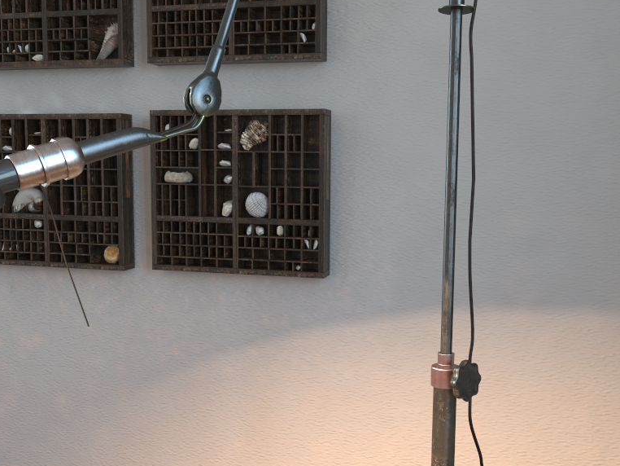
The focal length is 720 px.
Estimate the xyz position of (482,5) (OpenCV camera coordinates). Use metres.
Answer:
(0.41, -0.54, 1.70)

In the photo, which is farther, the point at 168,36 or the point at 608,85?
the point at 168,36

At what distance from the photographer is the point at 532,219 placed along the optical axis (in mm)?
1690

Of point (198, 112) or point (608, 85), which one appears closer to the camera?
point (198, 112)

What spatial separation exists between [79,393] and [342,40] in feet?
3.97

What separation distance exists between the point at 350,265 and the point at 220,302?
0.37 metres

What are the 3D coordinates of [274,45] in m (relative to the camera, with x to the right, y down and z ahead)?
(-0.09, -0.47, 1.79)

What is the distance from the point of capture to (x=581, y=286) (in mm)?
1665

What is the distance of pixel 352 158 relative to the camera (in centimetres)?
180

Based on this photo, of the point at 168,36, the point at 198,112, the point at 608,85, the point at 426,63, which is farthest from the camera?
the point at 168,36

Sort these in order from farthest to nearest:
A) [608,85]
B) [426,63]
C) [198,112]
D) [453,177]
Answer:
[426,63] > [608,85] > [453,177] > [198,112]

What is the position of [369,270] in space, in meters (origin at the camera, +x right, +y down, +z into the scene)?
(0.15, 0.09, 1.80)

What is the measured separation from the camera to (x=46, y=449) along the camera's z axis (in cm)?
209

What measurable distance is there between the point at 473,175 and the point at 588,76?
2.66 ft

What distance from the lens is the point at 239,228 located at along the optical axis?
1.84 metres

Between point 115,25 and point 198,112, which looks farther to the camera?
point 115,25

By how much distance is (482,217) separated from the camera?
172 cm

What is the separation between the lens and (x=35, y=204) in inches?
78.6

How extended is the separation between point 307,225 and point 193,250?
0.33 metres

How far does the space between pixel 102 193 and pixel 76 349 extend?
0.46m

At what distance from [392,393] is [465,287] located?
325 mm

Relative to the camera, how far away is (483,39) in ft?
5.59

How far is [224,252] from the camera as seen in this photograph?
185 cm
